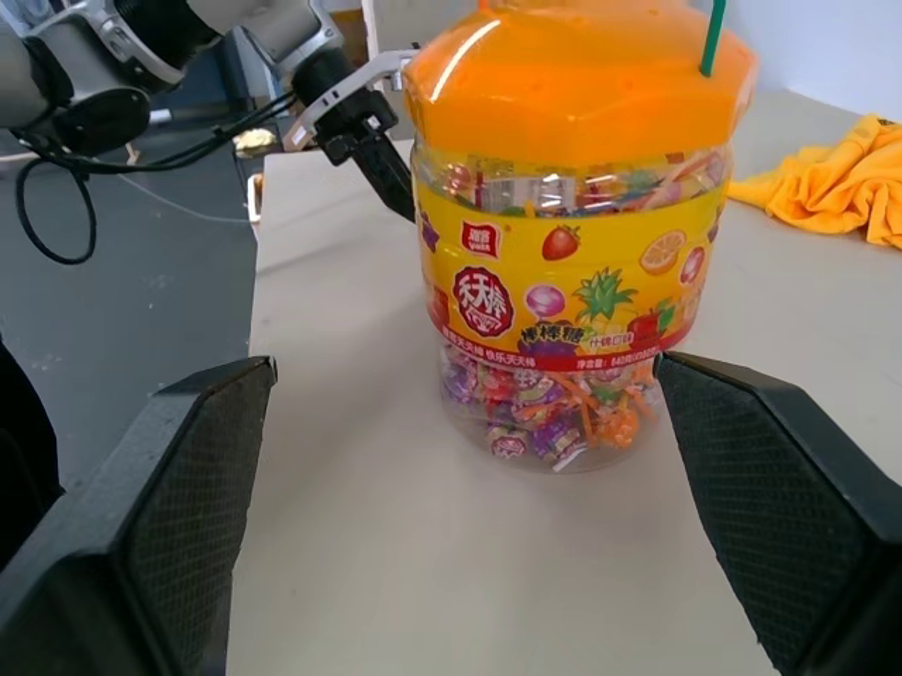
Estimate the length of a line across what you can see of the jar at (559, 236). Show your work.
True size ≈ 12.8 cm
Opposite edges: (419, 236), (716, 236)
Size in the image = 716 - 419 = 297 px
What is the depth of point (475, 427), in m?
0.308
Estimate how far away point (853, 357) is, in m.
0.359
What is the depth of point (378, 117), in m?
0.398
